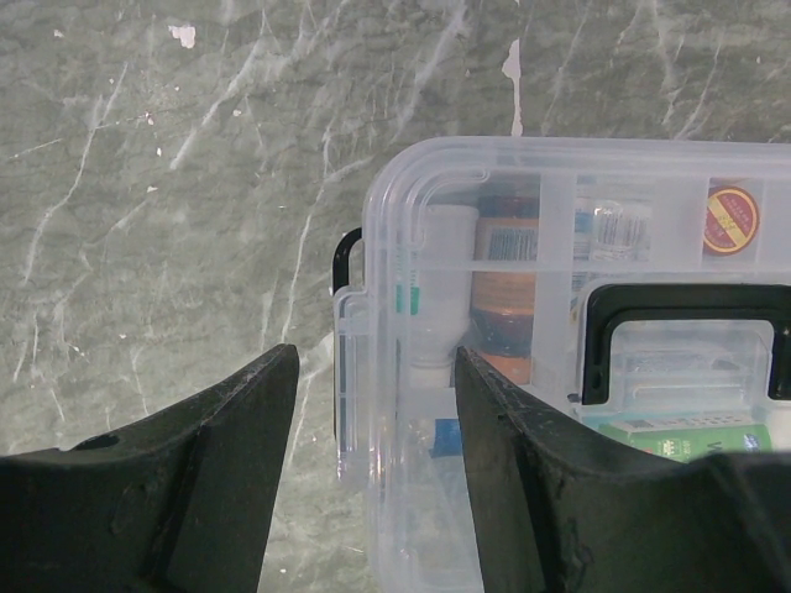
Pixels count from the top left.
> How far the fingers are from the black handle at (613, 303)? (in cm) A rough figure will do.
7 centimeters
